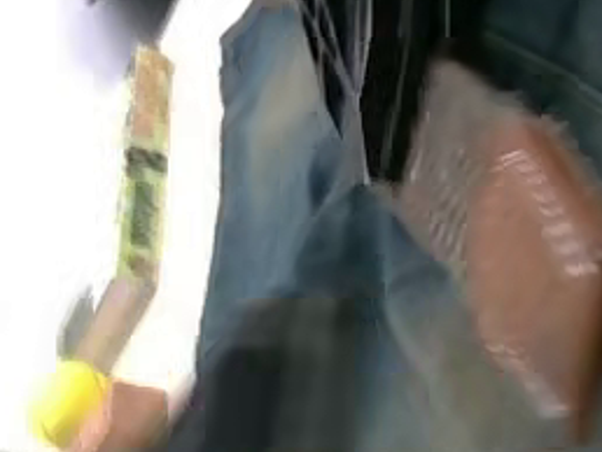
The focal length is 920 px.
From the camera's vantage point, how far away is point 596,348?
0.092 metres

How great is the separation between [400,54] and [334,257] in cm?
16.7

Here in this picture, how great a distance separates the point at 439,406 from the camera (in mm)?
263

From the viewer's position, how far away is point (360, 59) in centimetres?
18.3

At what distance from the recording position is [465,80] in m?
0.162

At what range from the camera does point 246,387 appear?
75 millimetres

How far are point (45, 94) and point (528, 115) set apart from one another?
0.882 metres

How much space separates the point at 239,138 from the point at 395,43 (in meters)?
0.373

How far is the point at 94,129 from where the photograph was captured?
95.3 centimetres

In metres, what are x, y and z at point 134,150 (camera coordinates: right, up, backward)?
(-0.129, 0.059, -0.749)

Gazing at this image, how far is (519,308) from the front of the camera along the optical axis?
0.112 metres

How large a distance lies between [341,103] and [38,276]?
0.687m

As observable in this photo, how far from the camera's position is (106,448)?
23.16 inches

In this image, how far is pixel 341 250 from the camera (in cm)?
34.1

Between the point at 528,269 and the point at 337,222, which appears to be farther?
the point at 337,222

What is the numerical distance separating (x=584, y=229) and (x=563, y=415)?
2.1 centimetres

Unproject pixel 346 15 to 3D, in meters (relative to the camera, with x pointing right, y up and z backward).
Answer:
(0.009, 0.042, -0.187)

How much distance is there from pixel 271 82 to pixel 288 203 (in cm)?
10.3

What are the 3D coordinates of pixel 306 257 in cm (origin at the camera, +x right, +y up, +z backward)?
(0.3, -1.3, -36.7)
